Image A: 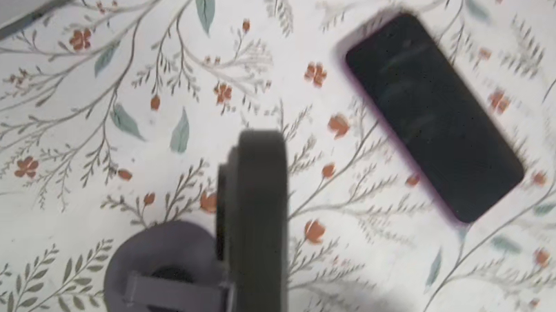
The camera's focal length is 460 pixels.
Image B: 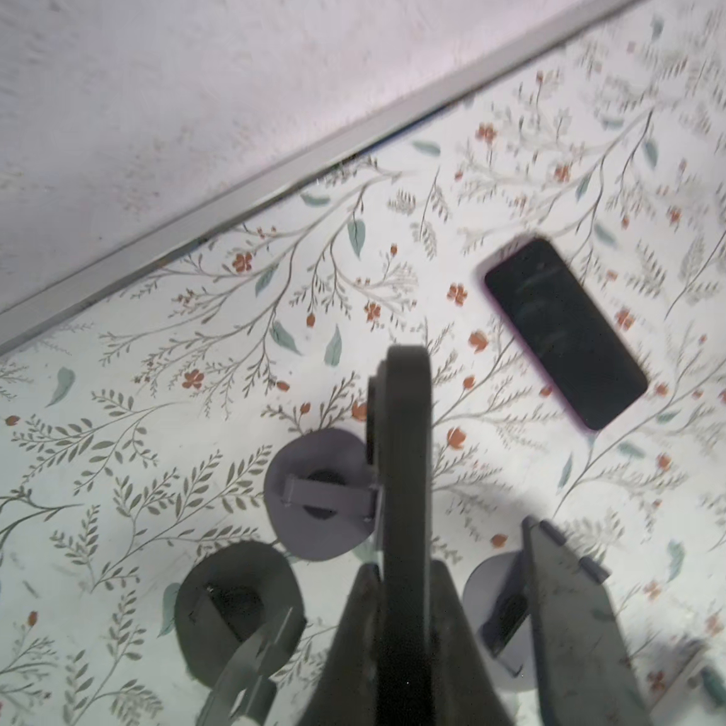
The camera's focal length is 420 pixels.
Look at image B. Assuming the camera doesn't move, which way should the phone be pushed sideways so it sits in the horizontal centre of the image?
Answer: left
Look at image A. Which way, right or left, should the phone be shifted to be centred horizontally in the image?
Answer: left
